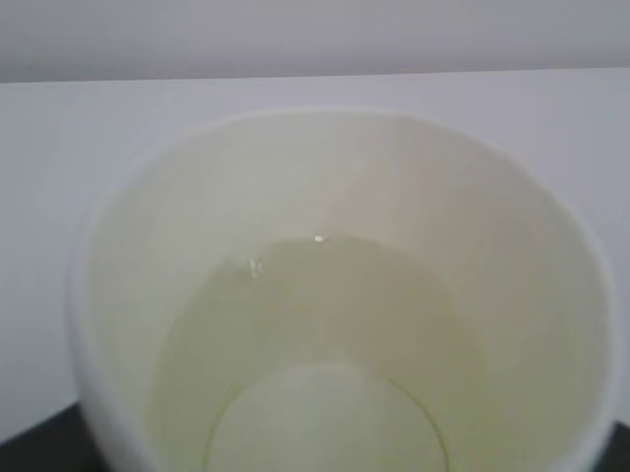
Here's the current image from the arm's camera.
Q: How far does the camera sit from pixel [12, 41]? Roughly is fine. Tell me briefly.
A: Somewhere near 12 inches.
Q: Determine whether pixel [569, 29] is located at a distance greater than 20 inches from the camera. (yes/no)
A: no
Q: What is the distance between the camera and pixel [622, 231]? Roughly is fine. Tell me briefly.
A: 8 inches or so.
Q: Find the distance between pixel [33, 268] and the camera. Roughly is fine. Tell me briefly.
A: 6 inches.
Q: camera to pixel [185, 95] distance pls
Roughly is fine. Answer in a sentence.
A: That's 11 inches.
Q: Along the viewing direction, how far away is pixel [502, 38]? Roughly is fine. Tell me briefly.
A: About 15 inches from the camera.
